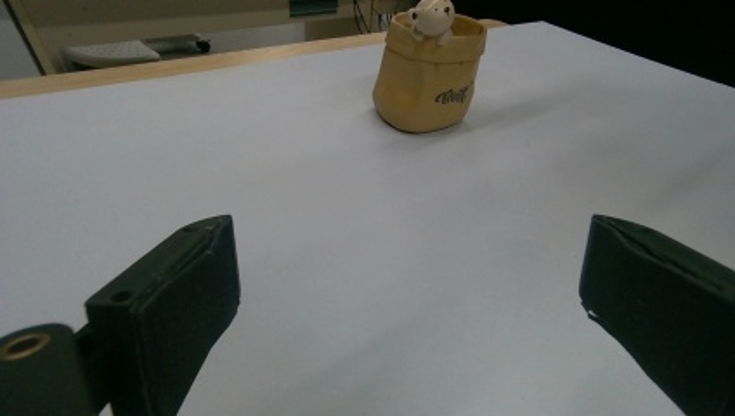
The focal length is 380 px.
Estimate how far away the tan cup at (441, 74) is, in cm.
30.3
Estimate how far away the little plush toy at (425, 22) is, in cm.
25.3
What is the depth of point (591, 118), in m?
0.366
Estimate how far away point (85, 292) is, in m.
0.176
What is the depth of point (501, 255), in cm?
21.8
